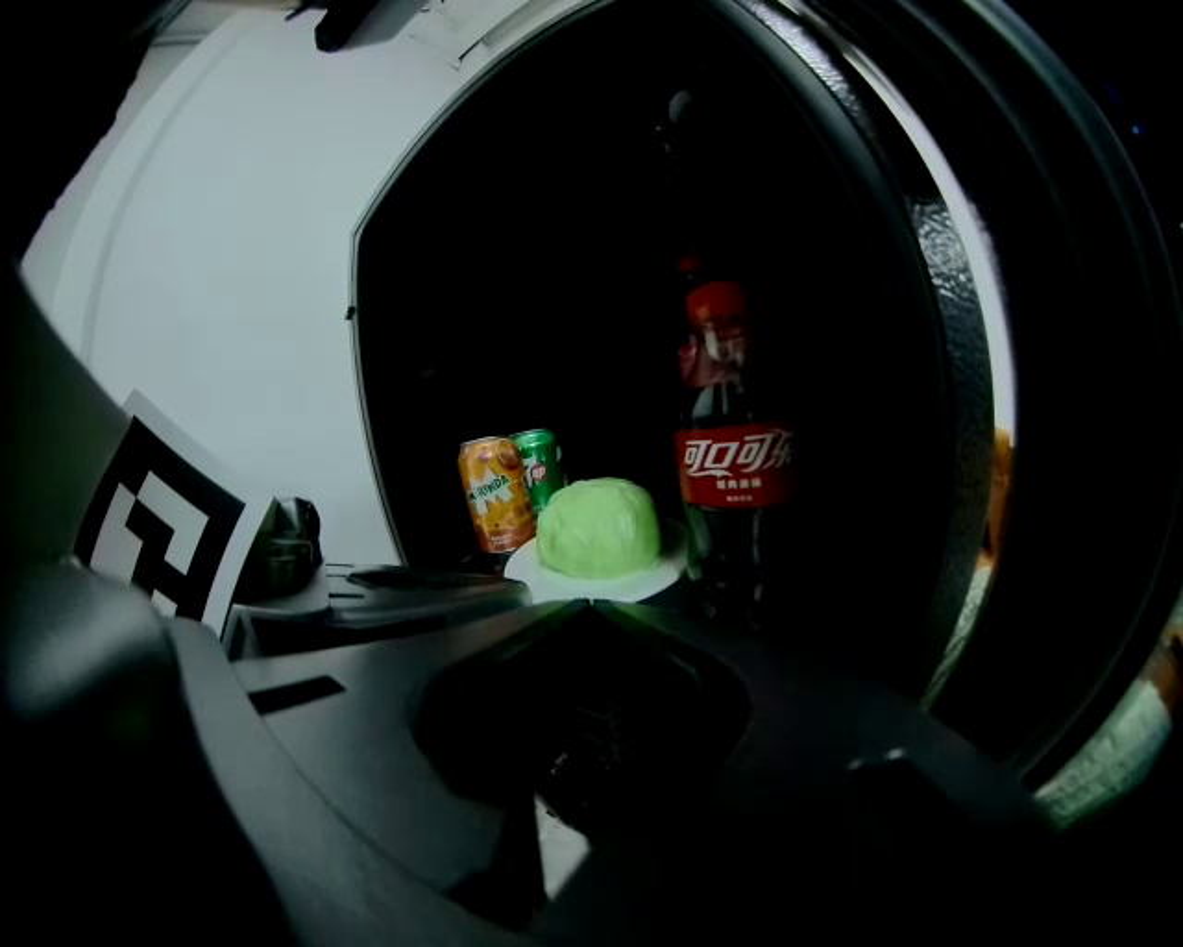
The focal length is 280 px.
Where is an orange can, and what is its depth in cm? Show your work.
Pixel: (490, 461)
Opposite edges: (469, 501), (526, 486)
Size in pixels = √((526 - 469)² + (501 - 486)²) = 59 px
Real size ≈ 5.5 cm
Depth = focal length × real size / size in pixels = 280 × 5.5 / 59 = 26.1 cm
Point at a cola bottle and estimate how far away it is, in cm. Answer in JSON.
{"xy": [736, 472], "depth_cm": 10.3}
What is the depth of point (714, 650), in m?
0.064
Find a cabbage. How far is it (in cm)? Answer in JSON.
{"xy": [621, 537], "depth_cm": 17.4}
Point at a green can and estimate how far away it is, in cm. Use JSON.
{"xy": [540, 448], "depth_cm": 29.9}
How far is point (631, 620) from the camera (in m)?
0.090
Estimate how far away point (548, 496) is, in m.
0.303
